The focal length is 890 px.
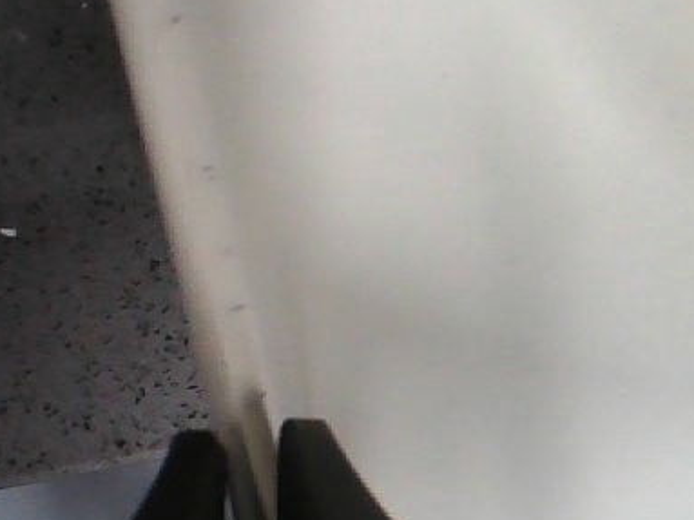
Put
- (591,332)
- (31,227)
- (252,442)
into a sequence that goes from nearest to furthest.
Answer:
1. (252,442)
2. (591,332)
3. (31,227)

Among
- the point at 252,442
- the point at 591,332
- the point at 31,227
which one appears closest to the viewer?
the point at 252,442

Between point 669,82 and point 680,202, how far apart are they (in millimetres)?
18

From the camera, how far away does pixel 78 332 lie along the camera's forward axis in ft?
0.717

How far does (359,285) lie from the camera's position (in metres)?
0.136

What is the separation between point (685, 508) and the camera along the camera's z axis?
143 millimetres

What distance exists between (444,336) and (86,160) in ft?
0.400

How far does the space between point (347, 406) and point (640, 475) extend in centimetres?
4.6

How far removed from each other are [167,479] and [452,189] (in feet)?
0.209

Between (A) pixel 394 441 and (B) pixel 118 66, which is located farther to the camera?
(B) pixel 118 66

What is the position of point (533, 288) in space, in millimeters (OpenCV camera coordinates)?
(28, 4, 140)

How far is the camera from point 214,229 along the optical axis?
134 mm

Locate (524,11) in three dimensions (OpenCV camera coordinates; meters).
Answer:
(0.026, -0.037, 0.138)

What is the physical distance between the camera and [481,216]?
5.44 inches

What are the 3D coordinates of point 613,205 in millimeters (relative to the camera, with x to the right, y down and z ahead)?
(40, -8, 142)

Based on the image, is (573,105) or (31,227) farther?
(31,227)

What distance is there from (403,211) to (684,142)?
45mm

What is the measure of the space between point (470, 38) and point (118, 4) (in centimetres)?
5.4

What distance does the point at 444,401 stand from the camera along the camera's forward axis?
0.451 feet

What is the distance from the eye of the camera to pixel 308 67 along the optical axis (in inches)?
5.25

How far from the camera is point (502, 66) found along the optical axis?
0.453 feet

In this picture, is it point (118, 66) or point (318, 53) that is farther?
point (118, 66)

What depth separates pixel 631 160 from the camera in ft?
0.470
